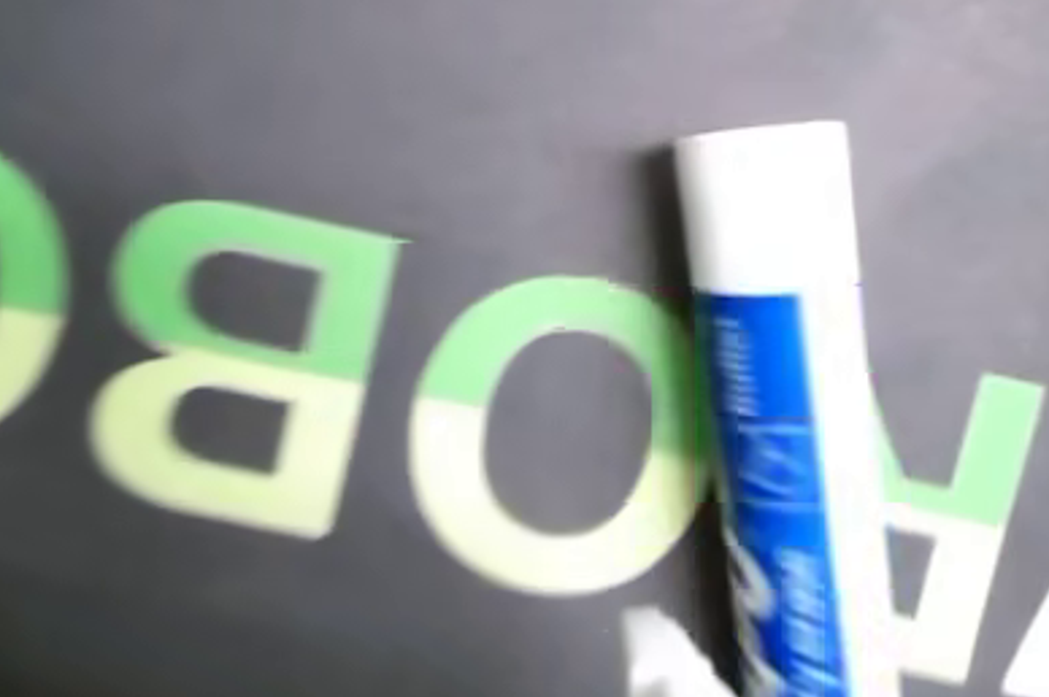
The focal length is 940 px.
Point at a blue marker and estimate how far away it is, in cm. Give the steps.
Location: (766, 193)
Endpoints: (721, 499), (880, 482)
Size in the image = √((880 - 721)² + (499 - 482)²) = 160 px
Actual size ≈ 1.8 cm
Distance = focal length · actual size / size in the image = 940 · 1.8 / 160 = 10.6 cm
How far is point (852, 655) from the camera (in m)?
0.10
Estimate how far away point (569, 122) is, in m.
0.12
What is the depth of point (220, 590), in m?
0.12
